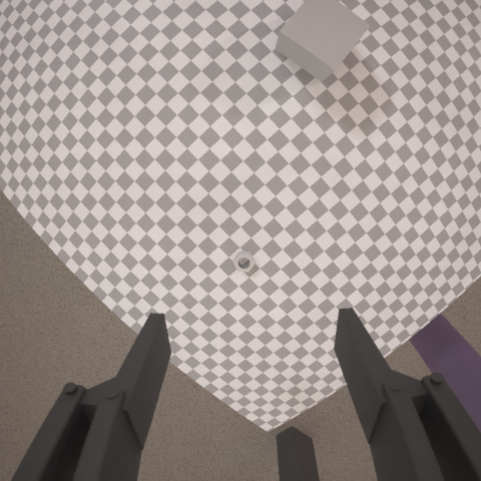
What left-right and up-down translation of the end effector aligns it with the spot at [235, 378], leaving depth alone?
Answer:
left by 0.013m, down by 0.116m
From the hand camera, give the cube's vertical offset from the gripper centerline.
Answer:
up by 0.138m
Could you tell me the side and height adjustment to line the gripper up with the spot at [183, 241]?
Answer:
left by 0.047m, up by 0.008m
